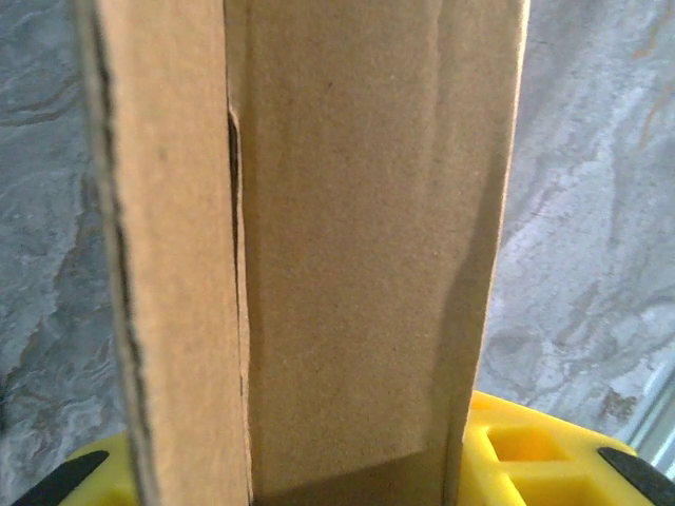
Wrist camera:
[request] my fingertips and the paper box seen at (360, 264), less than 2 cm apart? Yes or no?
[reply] no
